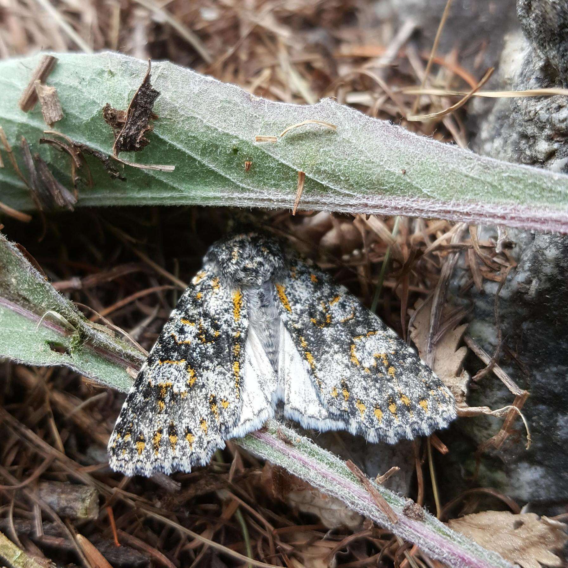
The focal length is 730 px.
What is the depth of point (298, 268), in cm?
6.6
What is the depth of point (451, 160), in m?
0.06
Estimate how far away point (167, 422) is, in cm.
5.7
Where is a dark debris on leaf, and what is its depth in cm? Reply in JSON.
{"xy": [133, 118], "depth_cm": 6.1}
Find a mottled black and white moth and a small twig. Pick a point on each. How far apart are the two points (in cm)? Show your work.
Mottled black and white moth: pixel (269, 363), depth ≈ 6.2 cm
Small twig: pixel (437, 36), depth ≈ 6.9 cm
Offset across the image ≈ 3.4 cm
Depth offset = 6.9 - 6.2 = 0.7 cm
Distance = √(offset across the image² + depth offset²) = √(3.4² + 0.7²) = 3.5 cm
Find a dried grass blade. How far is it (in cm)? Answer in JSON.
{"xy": [455, 104], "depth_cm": 6.2}
